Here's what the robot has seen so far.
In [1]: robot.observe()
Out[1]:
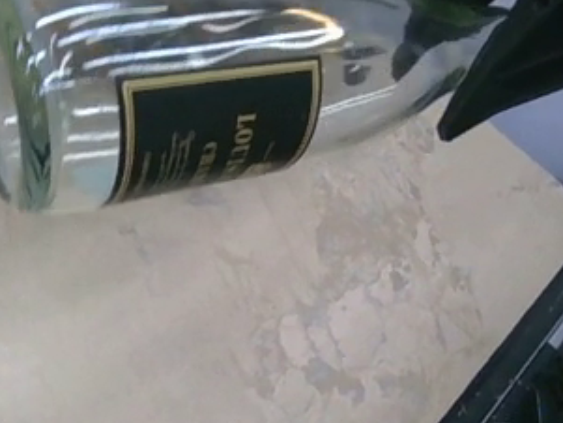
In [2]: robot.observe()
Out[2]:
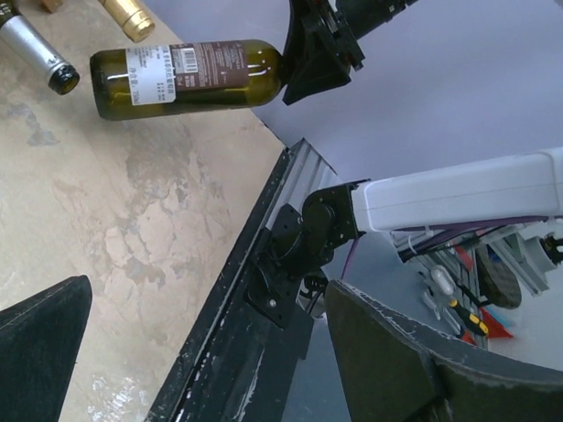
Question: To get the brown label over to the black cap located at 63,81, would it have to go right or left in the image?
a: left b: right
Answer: a

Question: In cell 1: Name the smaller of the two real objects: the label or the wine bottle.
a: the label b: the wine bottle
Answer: a

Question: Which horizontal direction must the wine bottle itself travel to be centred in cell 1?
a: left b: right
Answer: b

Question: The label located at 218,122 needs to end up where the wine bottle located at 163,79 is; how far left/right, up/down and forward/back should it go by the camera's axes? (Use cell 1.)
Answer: 1.6 centimetres to the left, then 1.1 centimetres up, then 1.5 centimetres back

